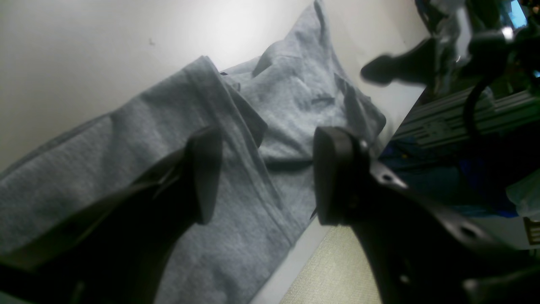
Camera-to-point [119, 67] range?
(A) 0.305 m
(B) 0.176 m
B
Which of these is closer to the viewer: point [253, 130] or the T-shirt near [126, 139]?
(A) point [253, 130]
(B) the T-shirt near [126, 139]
B
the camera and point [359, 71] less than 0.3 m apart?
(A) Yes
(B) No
B
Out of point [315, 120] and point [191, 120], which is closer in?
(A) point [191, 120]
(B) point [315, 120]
A
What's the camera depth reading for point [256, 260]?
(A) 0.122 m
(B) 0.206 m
B
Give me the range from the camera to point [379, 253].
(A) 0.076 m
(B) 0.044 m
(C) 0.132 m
A
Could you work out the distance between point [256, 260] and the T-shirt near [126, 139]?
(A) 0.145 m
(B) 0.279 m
A
